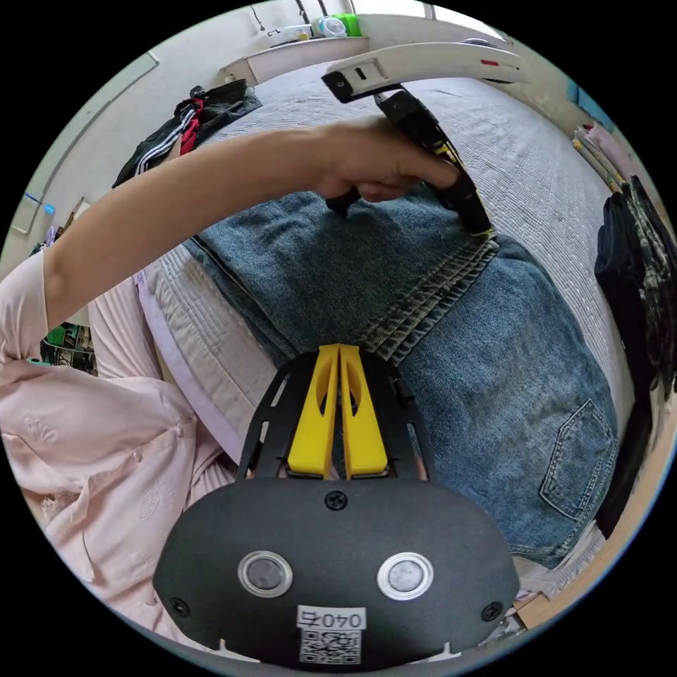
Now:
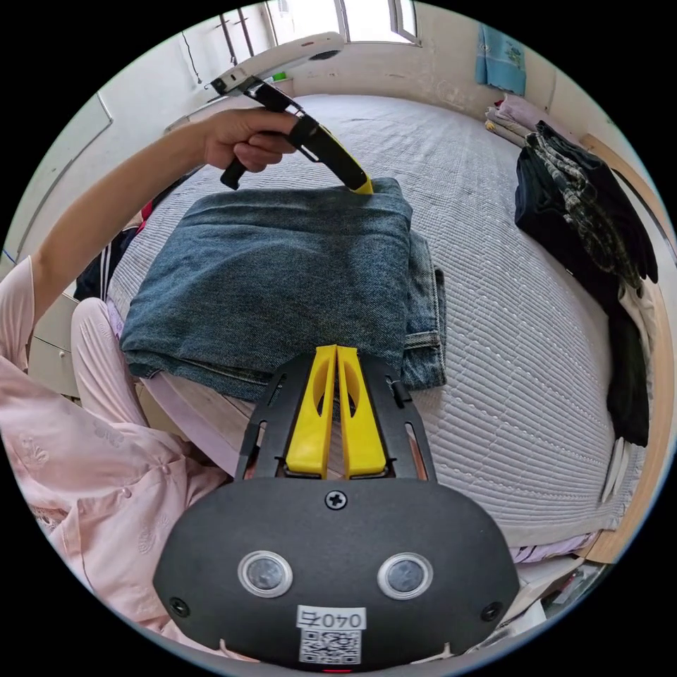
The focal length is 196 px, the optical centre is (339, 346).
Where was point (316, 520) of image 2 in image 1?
on the gripper
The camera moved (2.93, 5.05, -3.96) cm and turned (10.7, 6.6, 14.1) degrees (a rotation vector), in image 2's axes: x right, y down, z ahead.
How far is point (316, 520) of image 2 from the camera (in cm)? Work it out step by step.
Same point in image 1: it moves with the camera, so can't triangulate
Depth ~ 3.9 cm
